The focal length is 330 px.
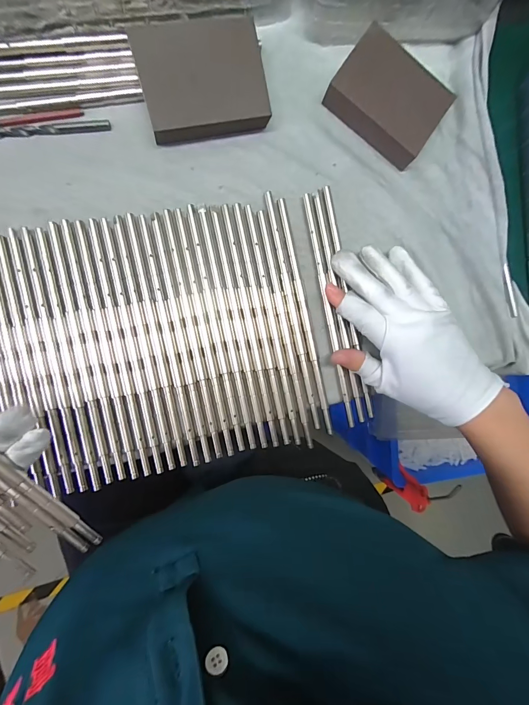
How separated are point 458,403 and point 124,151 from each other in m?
0.342

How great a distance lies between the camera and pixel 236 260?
0.941 ft

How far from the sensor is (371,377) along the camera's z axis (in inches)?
11.06

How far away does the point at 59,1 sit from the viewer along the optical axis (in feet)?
0.784

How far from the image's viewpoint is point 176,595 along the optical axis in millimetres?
165

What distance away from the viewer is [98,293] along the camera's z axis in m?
0.270

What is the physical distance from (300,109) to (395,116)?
8.4 centimetres

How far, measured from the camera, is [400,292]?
282 mm

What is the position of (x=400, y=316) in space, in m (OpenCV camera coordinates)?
(0.111, -0.029, 0.269)

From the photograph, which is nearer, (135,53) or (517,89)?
(135,53)

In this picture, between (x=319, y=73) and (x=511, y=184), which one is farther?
(x=511, y=184)

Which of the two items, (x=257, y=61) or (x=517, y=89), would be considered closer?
(x=257, y=61)

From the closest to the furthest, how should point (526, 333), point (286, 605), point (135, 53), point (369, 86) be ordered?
point (286, 605) < point (135, 53) < point (369, 86) < point (526, 333)

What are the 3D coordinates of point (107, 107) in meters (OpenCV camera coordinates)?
(-0.130, -0.203, 0.273)

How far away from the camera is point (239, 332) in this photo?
28.7cm

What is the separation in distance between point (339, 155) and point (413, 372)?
0.678 ft

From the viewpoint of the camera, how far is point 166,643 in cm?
15.4

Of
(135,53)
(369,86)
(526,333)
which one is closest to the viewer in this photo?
(135,53)

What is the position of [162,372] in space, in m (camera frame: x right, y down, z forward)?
(-0.086, 0.017, 0.278)

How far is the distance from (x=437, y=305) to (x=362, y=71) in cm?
21.0

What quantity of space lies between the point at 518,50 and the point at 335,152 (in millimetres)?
226

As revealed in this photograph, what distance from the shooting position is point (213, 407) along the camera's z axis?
284 millimetres

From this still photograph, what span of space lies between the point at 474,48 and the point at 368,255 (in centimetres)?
22.4
